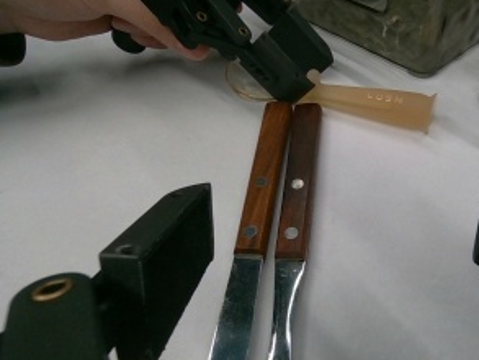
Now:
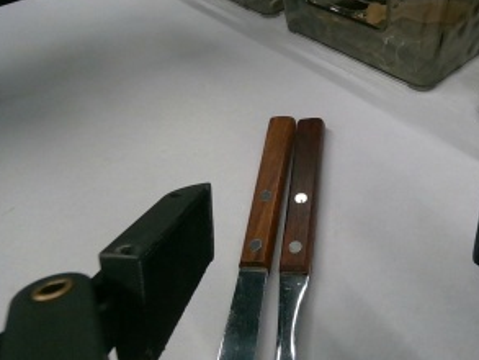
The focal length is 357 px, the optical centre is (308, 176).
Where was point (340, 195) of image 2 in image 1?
[338, 182]
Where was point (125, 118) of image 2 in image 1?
[118, 102]
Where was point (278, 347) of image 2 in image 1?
[273, 334]
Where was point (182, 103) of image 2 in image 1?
[177, 88]
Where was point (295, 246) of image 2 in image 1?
[291, 232]
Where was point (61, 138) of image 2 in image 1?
[52, 121]
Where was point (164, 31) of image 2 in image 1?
hidden
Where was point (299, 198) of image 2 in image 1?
[296, 184]
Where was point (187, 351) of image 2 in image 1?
[180, 338]
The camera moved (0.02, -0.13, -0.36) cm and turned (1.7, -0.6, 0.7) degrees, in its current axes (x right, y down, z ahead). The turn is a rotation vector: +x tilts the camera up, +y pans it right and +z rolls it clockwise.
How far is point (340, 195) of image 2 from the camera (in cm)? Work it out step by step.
Same point in image 1: (338, 182)
Lens distortion: small
With the camera's turn undone = (338, 182) rotated by (-1.7, 0.6, -0.7) degrees = (342, 192)
Parallax in y = 192 − 195 = -3 px, too small to triangulate
Depth by eye ≈ 18.1 cm
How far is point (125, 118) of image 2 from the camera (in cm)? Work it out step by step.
Same point in image 1: (118, 102)
Lens distortion: small
With the camera's turn undone = (118, 102) rotated by (-1.7, 0.6, -0.7) degrees = (123, 116)
Parallax in x = 123 − 125 = -2 px, too small to triangulate
Depth by eye ≈ 25.0 cm
